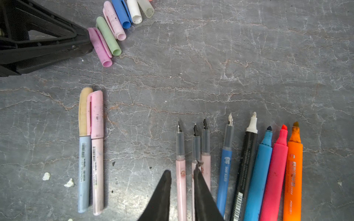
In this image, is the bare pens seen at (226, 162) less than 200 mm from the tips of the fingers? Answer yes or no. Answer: Yes
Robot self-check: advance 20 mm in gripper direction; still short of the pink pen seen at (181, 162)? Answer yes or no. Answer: Yes
